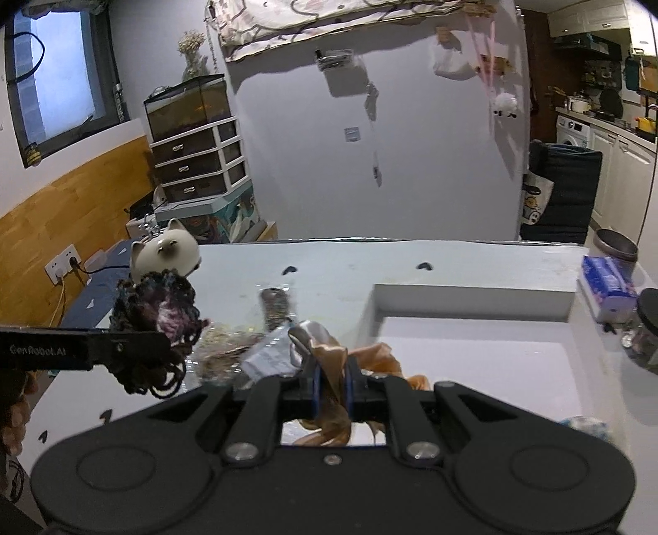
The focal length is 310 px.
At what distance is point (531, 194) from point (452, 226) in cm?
39.0

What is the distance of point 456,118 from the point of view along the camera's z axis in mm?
978

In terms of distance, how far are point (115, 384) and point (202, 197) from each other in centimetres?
90.8

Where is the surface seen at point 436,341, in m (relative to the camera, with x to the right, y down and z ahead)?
(0.148, 0.101, 0.400)

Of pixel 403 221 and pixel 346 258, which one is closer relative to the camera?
pixel 346 258

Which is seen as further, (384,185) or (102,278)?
(384,185)

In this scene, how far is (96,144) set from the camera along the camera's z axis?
1022 millimetres

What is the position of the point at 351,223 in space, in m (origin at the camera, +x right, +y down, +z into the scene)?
(0.099, -0.193, 1.339)

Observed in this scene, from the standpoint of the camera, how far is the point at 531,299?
1.253ft

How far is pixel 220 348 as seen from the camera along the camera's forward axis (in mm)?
398

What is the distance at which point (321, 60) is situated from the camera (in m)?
0.937

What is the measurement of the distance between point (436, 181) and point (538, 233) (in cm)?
54.4

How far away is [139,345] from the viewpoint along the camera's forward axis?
0.506ft

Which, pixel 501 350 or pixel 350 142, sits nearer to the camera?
pixel 501 350

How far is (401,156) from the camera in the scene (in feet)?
3.691

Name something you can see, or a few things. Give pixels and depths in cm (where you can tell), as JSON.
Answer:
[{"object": "cream ceramic cat figurine", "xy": [166, 255], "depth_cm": 61.6}, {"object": "dark-lidded glass jar", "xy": [646, 330]}, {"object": "blue tissue pack", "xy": [607, 284]}, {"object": "shallow white rectangular tray", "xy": [473, 300], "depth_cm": 41.2}]

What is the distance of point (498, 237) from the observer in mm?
1190

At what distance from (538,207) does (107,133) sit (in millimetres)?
1967
